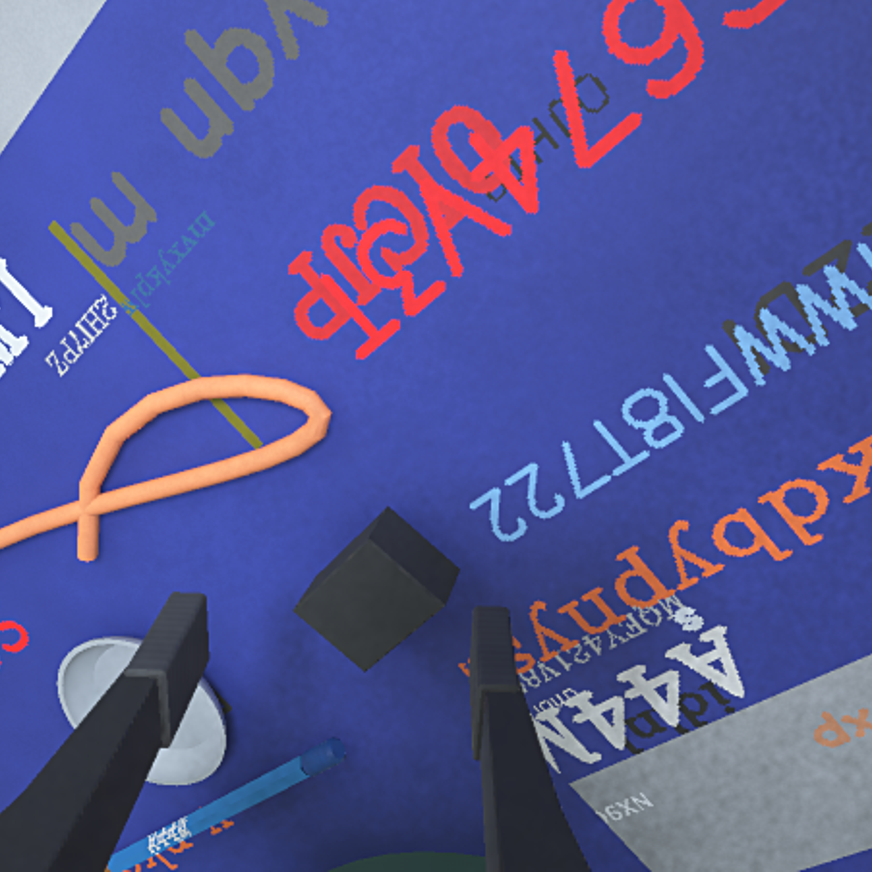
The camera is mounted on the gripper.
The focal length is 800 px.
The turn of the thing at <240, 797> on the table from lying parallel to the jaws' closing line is 45°.
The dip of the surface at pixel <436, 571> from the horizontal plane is 90°.
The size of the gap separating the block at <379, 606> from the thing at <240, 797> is 4.3 cm.
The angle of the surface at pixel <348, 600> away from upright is 90°.
